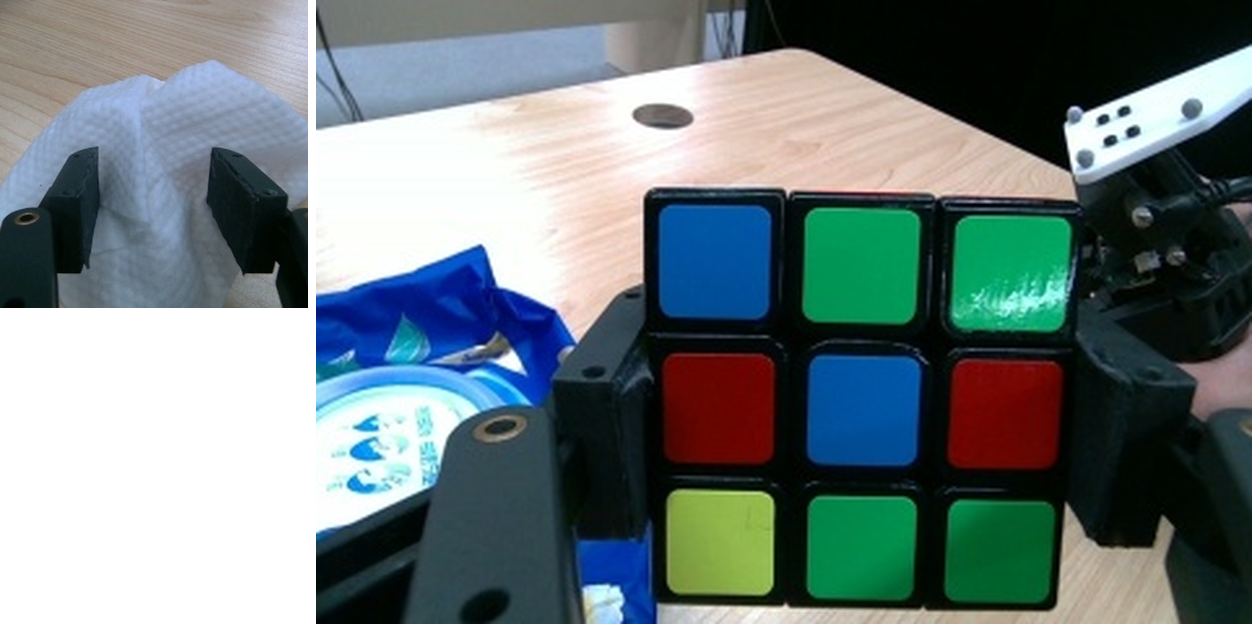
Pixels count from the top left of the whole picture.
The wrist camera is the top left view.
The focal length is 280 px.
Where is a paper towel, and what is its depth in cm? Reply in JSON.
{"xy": [168, 154], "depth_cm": 10.1}
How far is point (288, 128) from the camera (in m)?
0.098
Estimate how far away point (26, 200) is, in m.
0.094
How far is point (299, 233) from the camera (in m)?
0.059
